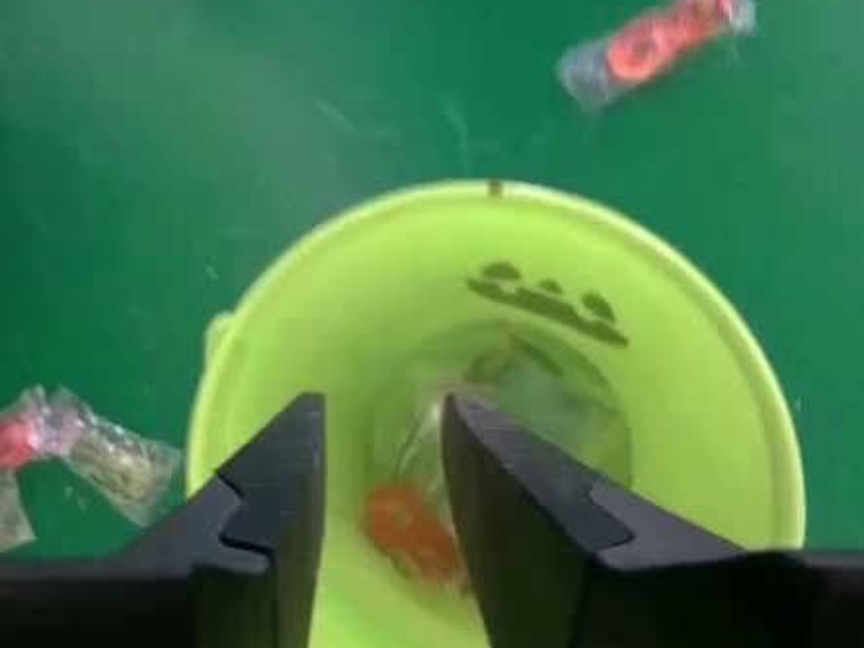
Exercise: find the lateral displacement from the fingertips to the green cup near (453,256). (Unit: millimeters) 26 mm right
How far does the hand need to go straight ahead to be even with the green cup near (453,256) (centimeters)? 10.1 cm
